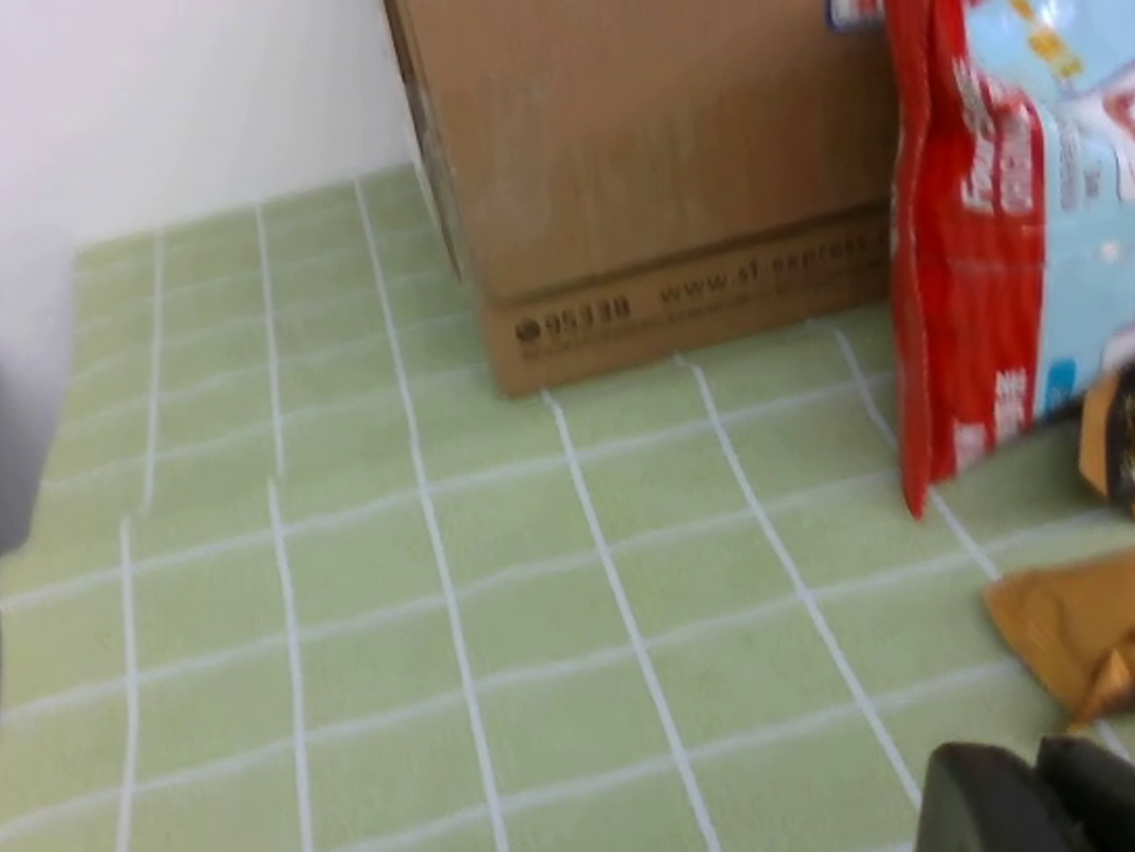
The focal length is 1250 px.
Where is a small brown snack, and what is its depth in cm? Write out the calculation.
Location: (1092, 628)
Edge pixels: (1085, 560), (1116, 711)
Size in pixels = sqrt((1116 - 1085)^2 + (711 - 560)^2) = 154 px
Physical size: about 3.8 cm
Depth = focal length * physical size / size in pixels = 1250 * 3.8 / 154 = 30.8 cm
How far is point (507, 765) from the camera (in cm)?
32.5
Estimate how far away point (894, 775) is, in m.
0.303
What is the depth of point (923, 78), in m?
0.309
